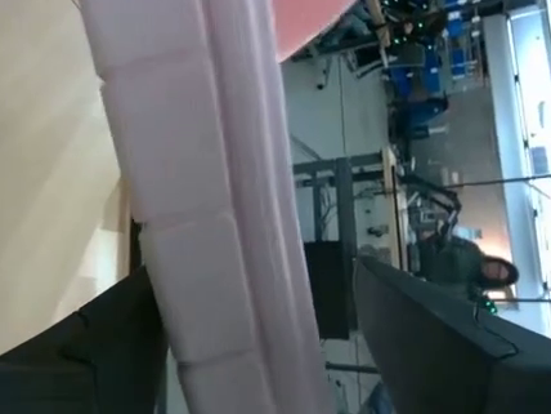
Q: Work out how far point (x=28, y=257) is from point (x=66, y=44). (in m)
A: ~0.210 m.
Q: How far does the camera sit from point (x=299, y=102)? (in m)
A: ~3.834 m.
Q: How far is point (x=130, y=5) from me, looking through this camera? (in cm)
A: ~6.2 cm.
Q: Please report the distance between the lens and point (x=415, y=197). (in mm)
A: ~3298 mm.
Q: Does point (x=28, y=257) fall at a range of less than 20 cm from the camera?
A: No.
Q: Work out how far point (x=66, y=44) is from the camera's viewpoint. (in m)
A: ~0.391 m.
